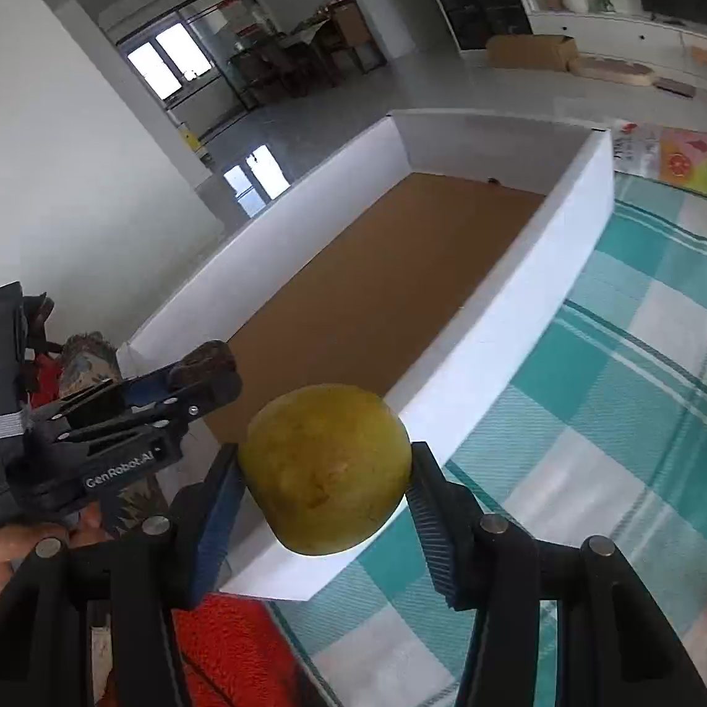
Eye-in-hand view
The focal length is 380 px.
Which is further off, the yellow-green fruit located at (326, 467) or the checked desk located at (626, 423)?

The checked desk is the more distant one.

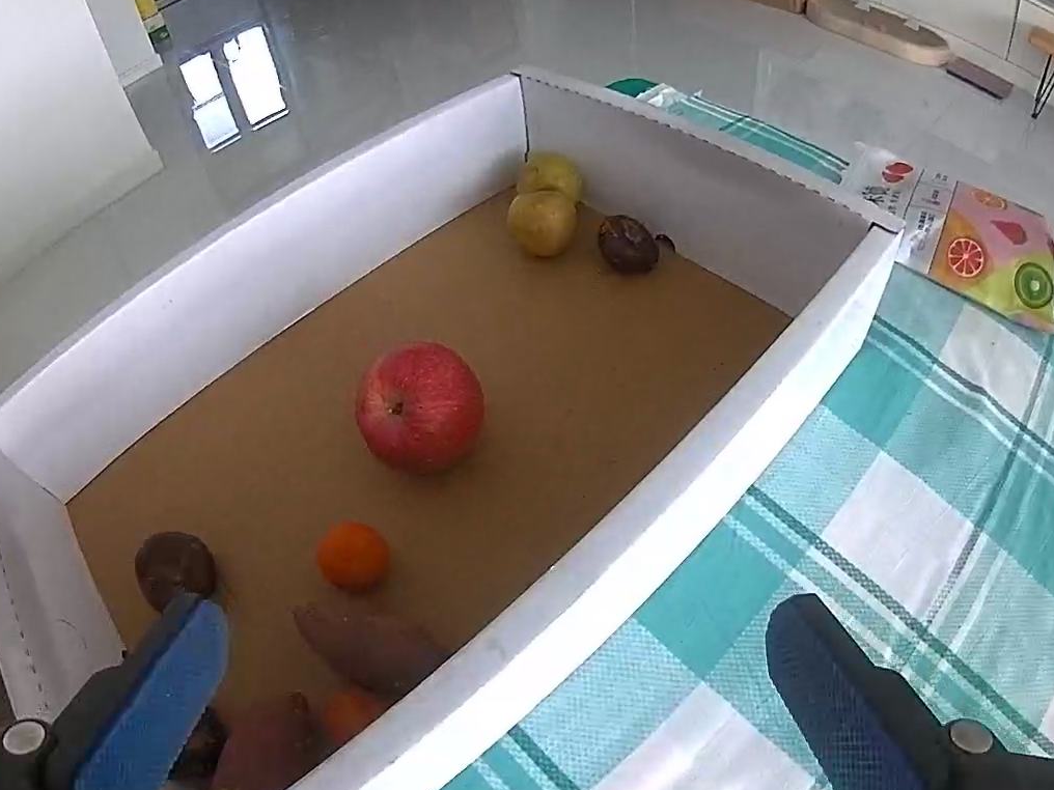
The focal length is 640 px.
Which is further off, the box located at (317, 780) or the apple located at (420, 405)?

The apple is the more distant one.

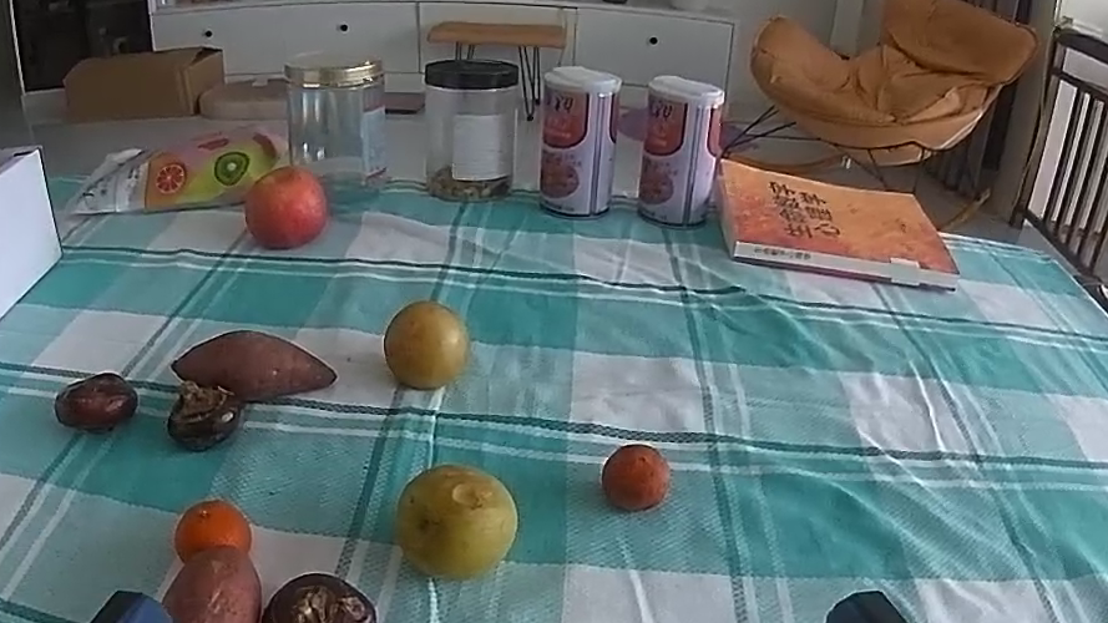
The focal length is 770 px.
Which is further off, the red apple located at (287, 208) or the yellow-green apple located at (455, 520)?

The red apple is the more distant one.

